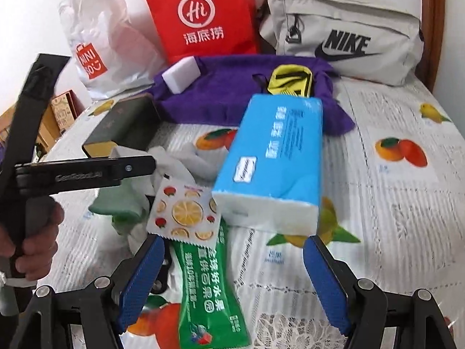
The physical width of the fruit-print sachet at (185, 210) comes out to 6.5 centimetres.
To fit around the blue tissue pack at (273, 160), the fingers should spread 8.5 centimetres.
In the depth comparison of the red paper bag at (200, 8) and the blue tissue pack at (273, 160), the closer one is the blue tissue pack.
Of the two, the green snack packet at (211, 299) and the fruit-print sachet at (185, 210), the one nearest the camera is the green snack packet.
